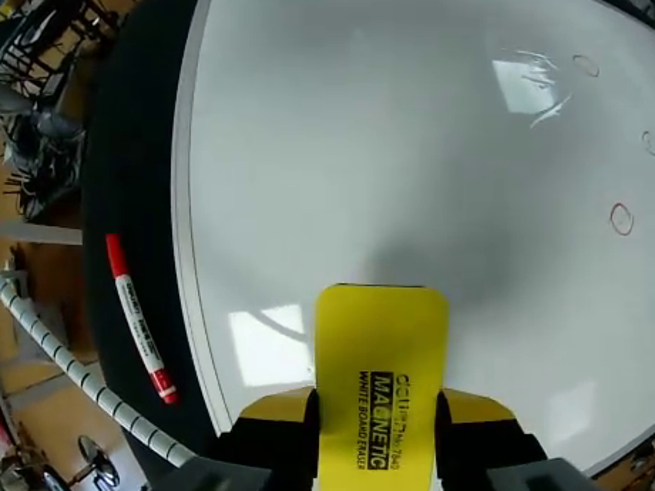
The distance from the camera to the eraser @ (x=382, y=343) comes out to 10.2 centimeters.
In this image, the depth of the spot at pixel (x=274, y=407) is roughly 9.3 centimeters.
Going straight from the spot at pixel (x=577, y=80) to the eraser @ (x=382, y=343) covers 29.2 centimeters.
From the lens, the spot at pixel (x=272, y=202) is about 19.5 centimeters away.
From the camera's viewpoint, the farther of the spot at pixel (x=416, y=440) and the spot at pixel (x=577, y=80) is the spot at pixel (x=577, y=80).
